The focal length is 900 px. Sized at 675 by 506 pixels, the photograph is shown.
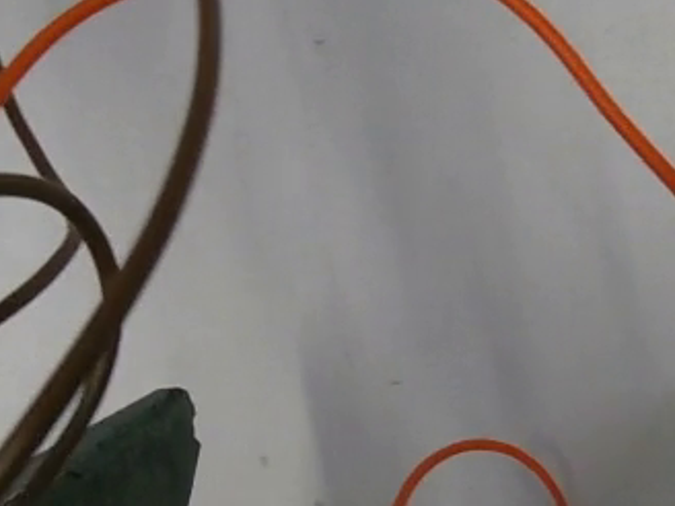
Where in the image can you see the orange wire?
(593,91)

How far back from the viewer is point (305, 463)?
0.625ft

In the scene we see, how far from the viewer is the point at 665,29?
138 mm

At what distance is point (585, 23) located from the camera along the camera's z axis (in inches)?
5.71

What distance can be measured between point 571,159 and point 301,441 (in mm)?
84

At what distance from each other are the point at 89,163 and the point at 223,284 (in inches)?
1.77

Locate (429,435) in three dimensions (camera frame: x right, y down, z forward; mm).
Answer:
(18, 36, 172)

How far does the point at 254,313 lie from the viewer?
193 mm

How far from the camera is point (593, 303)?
150 mm

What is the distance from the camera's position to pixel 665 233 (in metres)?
0.142

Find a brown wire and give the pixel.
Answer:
[143, 256]

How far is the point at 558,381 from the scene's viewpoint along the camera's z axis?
6.12 inches

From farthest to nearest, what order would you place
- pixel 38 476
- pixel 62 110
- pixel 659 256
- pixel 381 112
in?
pixel 62 110
pixel 381 112
pixel 659 256
pixel 38 476

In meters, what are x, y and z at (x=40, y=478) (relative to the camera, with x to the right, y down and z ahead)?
(-0.033, 0.026, 0.106)

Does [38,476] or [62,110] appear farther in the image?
[62,110]

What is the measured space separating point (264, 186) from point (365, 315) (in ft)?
0.112

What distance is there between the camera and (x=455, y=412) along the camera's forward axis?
0.168m

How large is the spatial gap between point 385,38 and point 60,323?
112mm

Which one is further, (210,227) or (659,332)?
(210,227)
